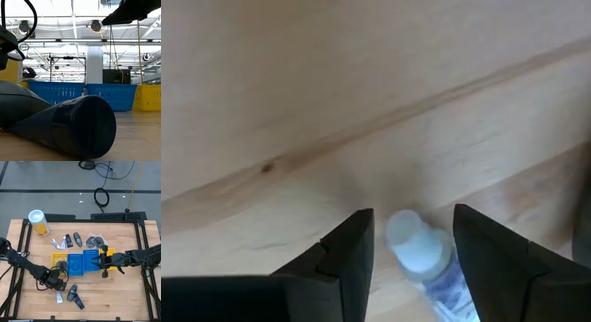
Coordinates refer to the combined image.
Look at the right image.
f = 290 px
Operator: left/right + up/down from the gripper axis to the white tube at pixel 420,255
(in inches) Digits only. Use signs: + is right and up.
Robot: (0.1, -0.7)
